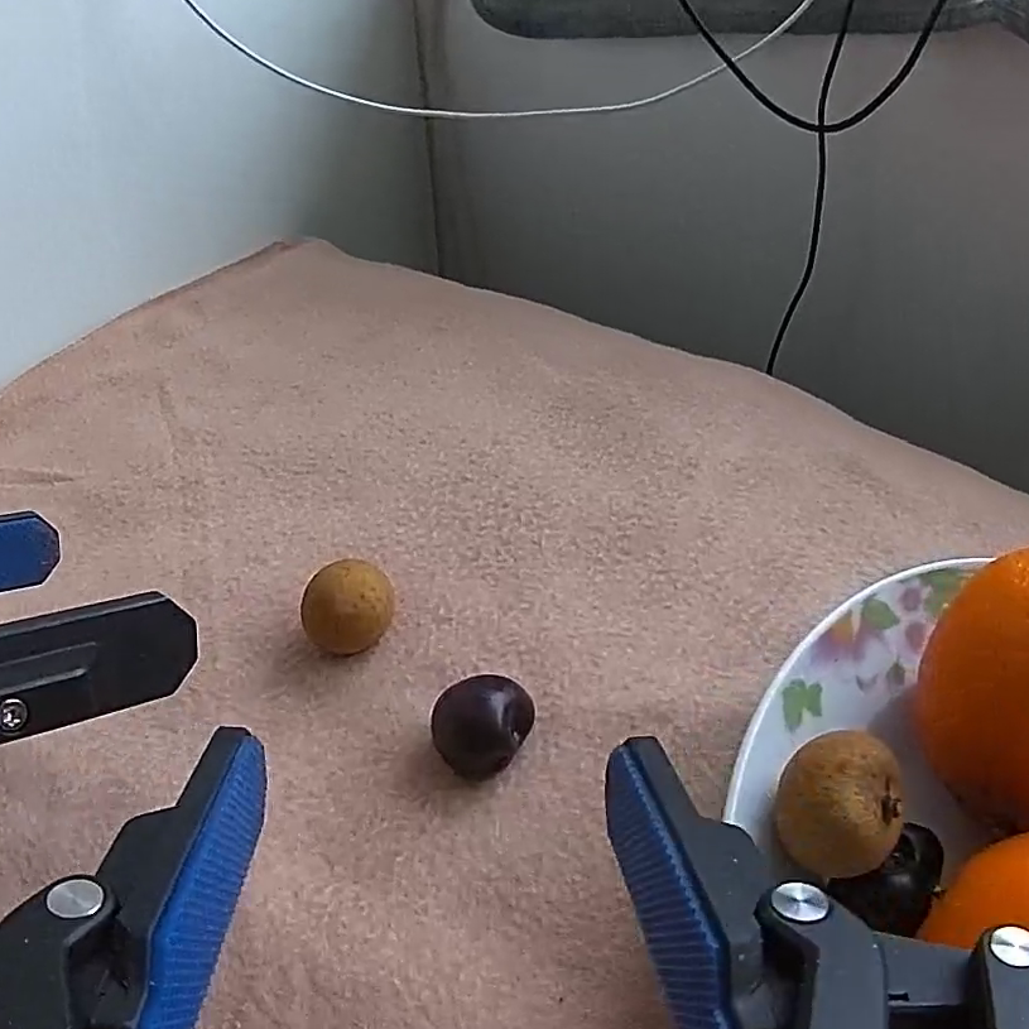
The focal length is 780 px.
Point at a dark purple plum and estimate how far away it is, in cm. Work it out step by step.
Location: (484, 725)
Opposite edges: (449, 767), (508, 678)
Span in the image = sqrt((508 - 449)^2 + (767 - 678)^2) = 107 px
True span: about 2.5 cm
Depth = focal length * true span / span in the image = 780 * 2.5 / 107 = 18.2 cm
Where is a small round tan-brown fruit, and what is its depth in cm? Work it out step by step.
Location: (349, 605)
Opposite edges: (348, 558), (348, 657)
Span in the image = 657 - 558 = 99 px
True span: about 2.7 cm
Depth = focal length * true span / span in the image = 780 * 2.7 / 99 = 21.3 cm
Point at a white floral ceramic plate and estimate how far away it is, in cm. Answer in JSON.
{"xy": [828, 640], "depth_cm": 16.5}
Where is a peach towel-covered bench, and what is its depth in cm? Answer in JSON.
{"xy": [551, 463], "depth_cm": 26.4}
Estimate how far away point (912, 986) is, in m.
0.063
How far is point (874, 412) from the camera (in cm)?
38.6
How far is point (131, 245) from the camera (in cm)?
35.4
